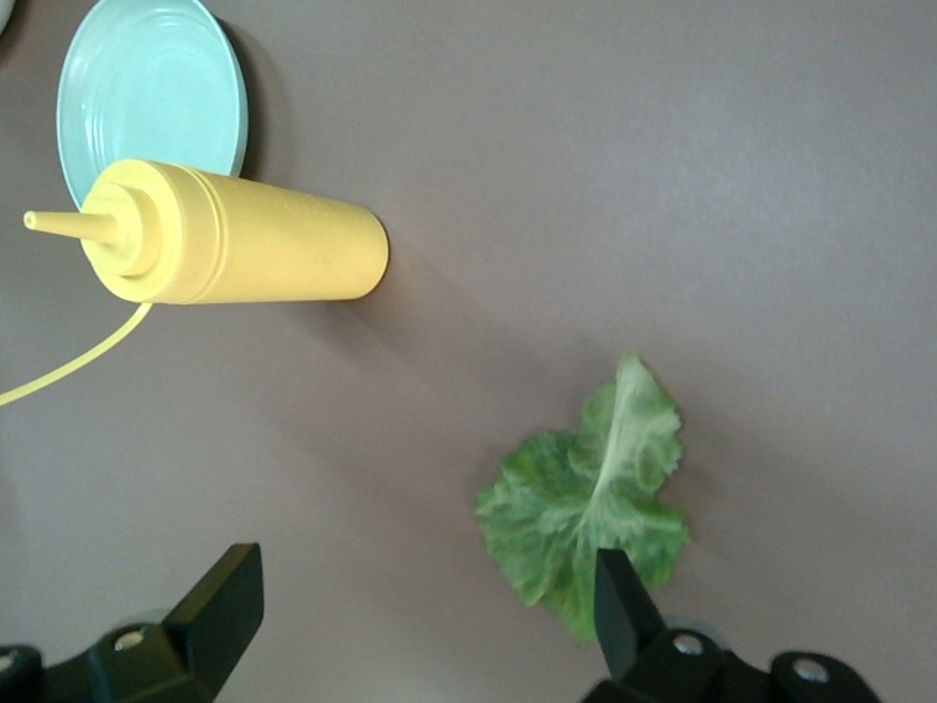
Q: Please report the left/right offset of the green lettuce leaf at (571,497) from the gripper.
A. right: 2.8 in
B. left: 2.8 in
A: A
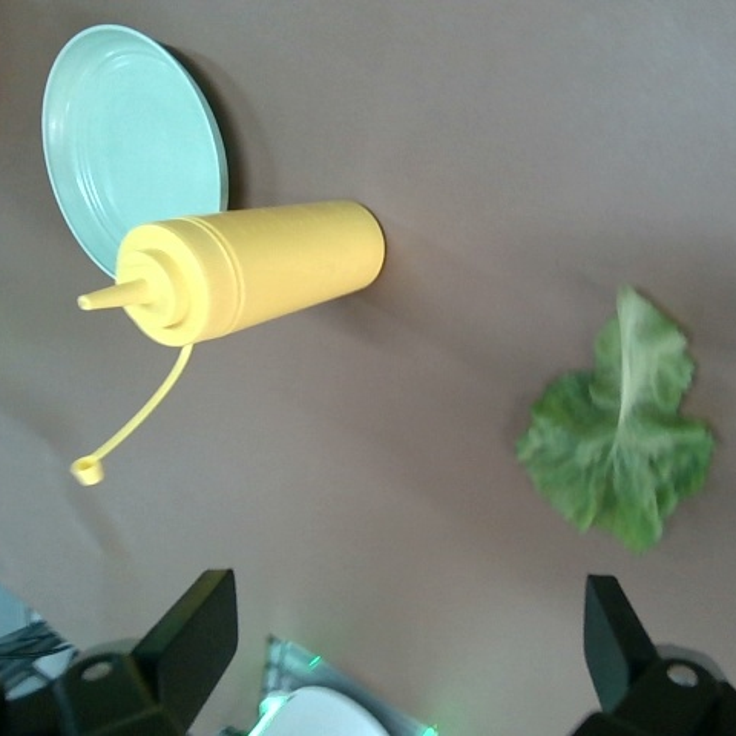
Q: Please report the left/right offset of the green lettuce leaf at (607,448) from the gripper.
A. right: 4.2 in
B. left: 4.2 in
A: A
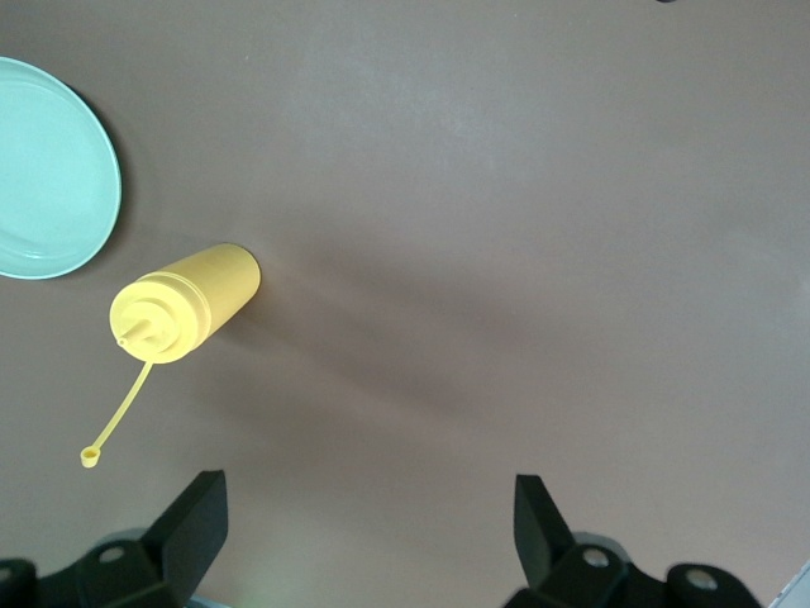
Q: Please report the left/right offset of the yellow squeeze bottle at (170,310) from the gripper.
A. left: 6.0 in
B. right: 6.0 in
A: A
